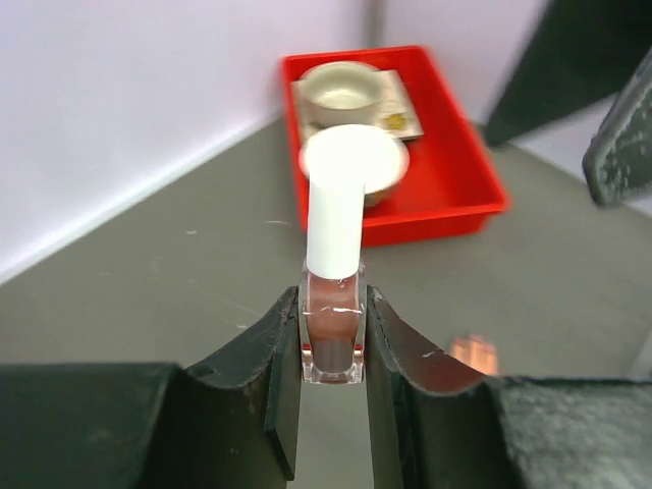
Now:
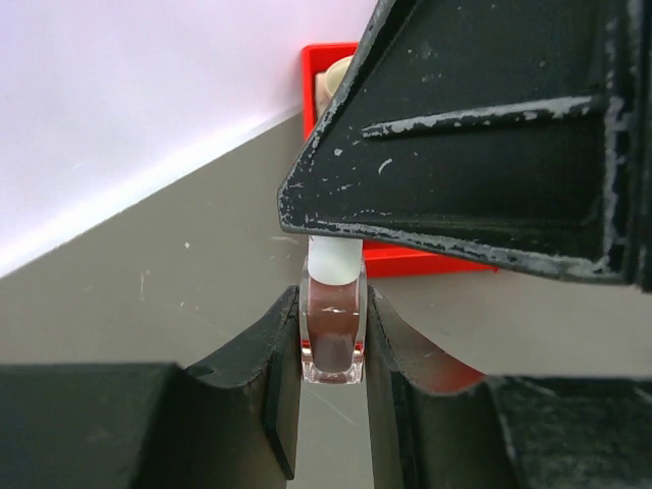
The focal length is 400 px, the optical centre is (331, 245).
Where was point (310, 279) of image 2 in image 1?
moved
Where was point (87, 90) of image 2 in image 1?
[99, 99]
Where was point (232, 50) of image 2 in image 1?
[222, 62]
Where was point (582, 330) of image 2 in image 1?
[534, 280]
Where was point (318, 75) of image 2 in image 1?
[297, 83]
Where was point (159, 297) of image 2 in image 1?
[171, 278]
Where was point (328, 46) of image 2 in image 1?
[305, 56]
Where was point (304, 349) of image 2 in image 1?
moved
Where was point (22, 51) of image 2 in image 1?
[48, 66]
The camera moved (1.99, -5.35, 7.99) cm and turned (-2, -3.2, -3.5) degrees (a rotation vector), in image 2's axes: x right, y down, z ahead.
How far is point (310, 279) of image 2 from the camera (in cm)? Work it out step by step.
In image 1: it moved, so can't triangulate
Depth by eye ≈ 12.0 cm
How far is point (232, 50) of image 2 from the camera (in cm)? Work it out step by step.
In image 1: (222, 62)
Lens distortion: small
Corrected for the turn = (222, 62) rotated by (2, 3.2, 3.5) degrees = (256, 42)
Disparity in x = 256 - 232 = 24 px
Pixels from centre = 256 - 331 = -75 px
Depth = (focal length * move right - pixels from centre * move ahead) / disparity = (400 * 1.99 - (-75) * 7.99) / 24 = (796 - (-599.25)) / 24 = 1395.25 / 24 = 58.1 cm
